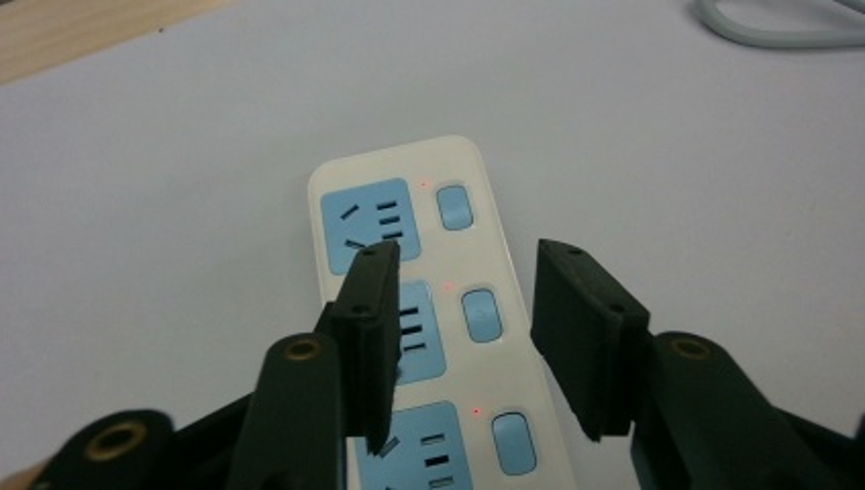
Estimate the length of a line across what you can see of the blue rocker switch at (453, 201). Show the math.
True span ≈ 1.8 cm
Edge pixels: (449, 185), (460, 229)
Span in pixels = √((460 - 449)² + (229 - 185)²) = 45 px
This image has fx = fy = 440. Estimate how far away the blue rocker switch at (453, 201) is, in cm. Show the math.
Distance = focal length · true span / span in pixels = 440 · 1.8 / 45 = 17.6 cm
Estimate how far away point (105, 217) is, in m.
0.208
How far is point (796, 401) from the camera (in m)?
0.168
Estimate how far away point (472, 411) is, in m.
0.144
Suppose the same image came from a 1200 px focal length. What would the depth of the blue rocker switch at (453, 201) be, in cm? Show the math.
Distance = focal length · true span / span in pixels = 1200 · 1.8 / 45 = 48.0 cm
